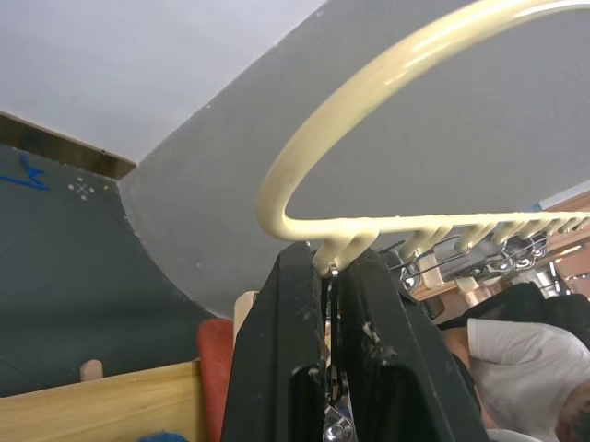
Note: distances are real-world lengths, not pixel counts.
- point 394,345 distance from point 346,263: 24 millimeters
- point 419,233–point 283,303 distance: 47 millimeters
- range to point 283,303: 68 millimeters
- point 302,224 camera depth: 76 millimeters
